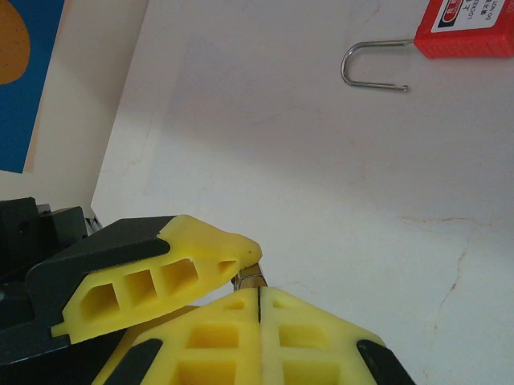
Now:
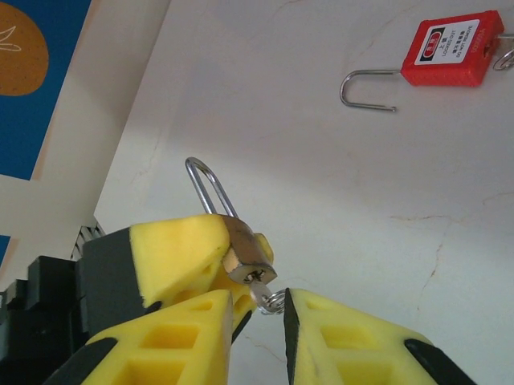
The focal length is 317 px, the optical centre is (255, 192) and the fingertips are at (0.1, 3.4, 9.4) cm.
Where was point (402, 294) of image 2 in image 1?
[416, 309]
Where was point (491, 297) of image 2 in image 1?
out of view
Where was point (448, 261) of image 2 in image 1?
[473, 272]
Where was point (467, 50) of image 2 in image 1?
[500, 11]
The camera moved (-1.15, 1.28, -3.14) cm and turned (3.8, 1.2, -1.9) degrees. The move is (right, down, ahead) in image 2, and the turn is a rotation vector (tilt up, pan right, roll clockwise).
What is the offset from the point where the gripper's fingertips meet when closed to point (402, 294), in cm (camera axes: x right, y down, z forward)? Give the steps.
Same point in image 1: (416, 309)
Lens distortion: small
With the camera's turn undone = (416, 309) rotated by (-3.8, -1.2, 1.9) degrees = (408, 337)
Disparity in y = 337 - 294 = 43 px
Pixels from centre = 337 - 192 = 145 px
Depth = (focal length * move down - pixels from centre * move ahead) / disparity = (317 * 1.28 - 145 * (-3.14)) / 43 = (405.76 - (-455.3)) / 43 = 861.06 / 43 = 20.0 cm
Right of the camera = (x - centre x) * depth / focal length = (402 - 255) * 20.0 / 317 = 9.3 cm
Down from the camera = (y - centre y) * depth / focal length = (294 - 192) * 20.0 / 317 = 6.4 cm
Offset = (right, down, depth) - fingertips = (9.3, 6.4, 20.0) - (0.1, 3.4, 9.4) = (9.2, 3.0, 10.6) cm
Is that point where the fingertips would close? no
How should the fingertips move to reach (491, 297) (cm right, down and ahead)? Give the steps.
Same point in image 1: out of view, so can't triangulate
Estimated depth ≈ 16.7 cm
Right of the camera ≈ 12.6 cm
Down from the camera ≈ 5.6 cm
Offset = (right, down, depth) - fingertips = (12.6, 5.6, 16.7) - (0.1, 3.4, 9.4) = (12.5, 2.2, 7.3) cm
Is that point where the fingertips would close? no
